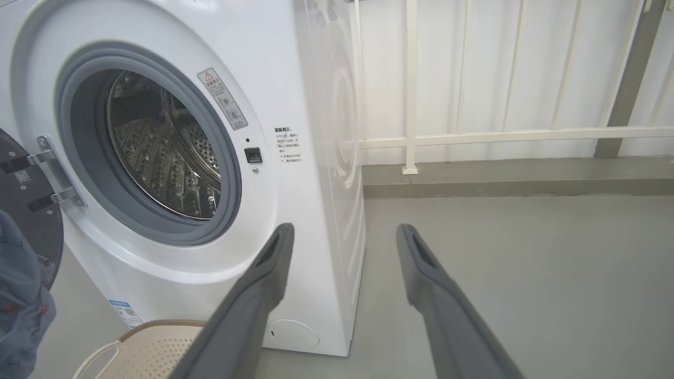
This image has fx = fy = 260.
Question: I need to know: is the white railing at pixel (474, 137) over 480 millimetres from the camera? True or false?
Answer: True

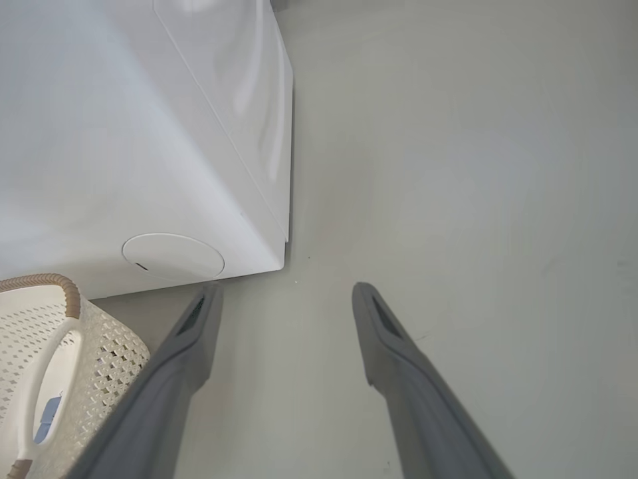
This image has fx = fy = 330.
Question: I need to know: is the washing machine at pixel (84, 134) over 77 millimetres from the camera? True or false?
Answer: True

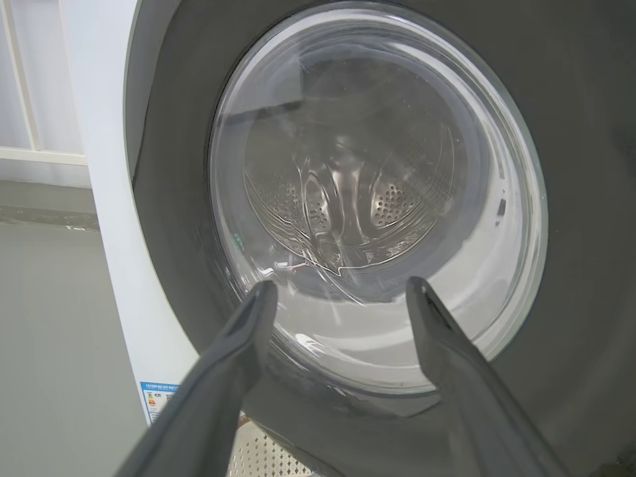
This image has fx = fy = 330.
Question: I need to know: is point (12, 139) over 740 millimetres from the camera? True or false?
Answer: True

